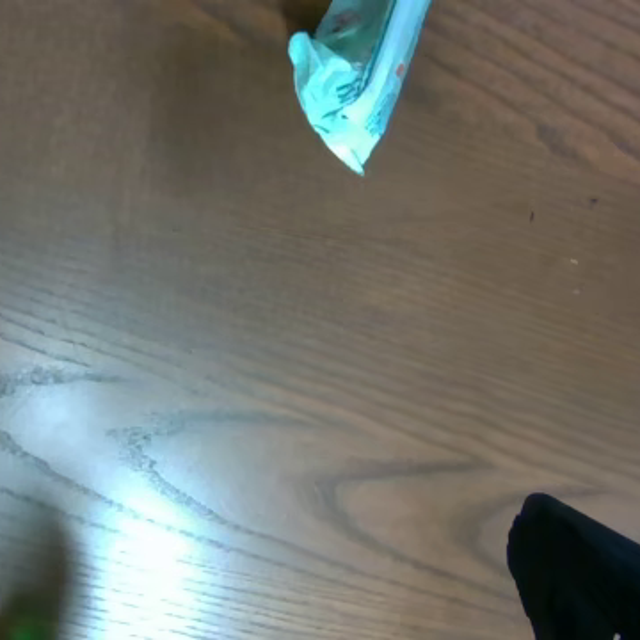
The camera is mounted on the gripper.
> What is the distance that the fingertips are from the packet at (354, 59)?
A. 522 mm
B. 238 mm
B
